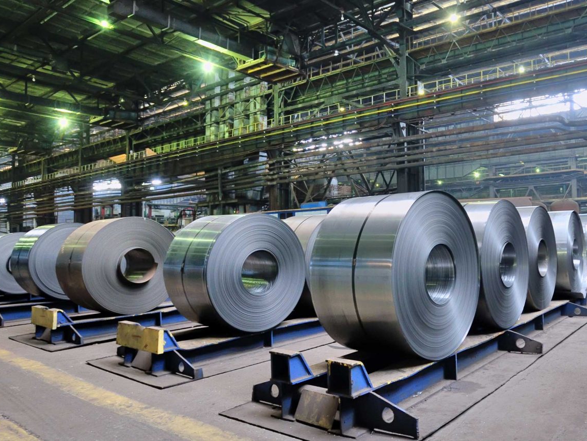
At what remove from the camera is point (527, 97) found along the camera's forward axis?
486 inches

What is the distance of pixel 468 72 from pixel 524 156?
450 inches

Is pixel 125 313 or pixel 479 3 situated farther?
pixel 479 3

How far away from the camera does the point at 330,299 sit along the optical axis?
12.6 feet

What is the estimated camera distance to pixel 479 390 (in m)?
3.85

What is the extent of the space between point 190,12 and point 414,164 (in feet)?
27.4

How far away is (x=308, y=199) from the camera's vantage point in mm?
18313

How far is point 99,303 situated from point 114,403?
2.90 metres

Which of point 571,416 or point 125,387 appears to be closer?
point 571,416

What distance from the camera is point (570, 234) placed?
298 inches

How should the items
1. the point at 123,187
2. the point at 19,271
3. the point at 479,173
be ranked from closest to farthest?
the point at 19,271 < the point at 123,187 < the point at 479,173

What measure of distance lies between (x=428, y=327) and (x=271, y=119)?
679 inches

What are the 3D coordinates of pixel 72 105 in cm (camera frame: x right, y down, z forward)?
(-1027, -534, 2148)

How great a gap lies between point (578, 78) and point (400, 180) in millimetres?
5369

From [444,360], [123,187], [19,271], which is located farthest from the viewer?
[123,187]

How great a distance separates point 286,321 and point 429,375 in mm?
2655

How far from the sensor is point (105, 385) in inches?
165

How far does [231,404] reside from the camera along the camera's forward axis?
12.1ft

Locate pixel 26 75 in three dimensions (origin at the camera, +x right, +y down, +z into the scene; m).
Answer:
(-11.12, -6.01, 19.23)

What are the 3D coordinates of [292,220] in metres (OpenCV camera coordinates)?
(-0.01, 0.00, 8.03)

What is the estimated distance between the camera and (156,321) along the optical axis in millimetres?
6703

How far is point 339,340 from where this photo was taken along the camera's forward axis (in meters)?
4.02
